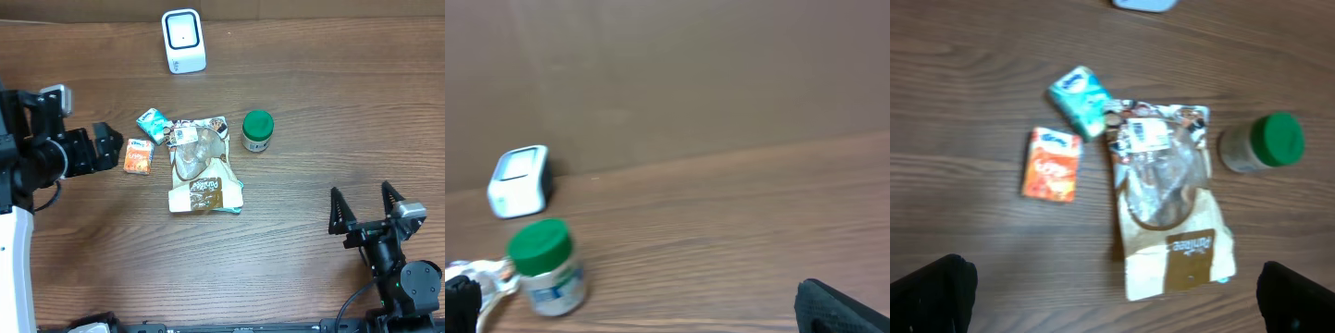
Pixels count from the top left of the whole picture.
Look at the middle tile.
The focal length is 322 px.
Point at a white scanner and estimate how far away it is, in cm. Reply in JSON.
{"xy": [518, 182], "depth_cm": 54.8}
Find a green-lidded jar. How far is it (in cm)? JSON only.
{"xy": [546, 267], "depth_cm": 30.9}
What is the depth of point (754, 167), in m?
0.53
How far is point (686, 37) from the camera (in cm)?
53.1
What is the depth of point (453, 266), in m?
0.42
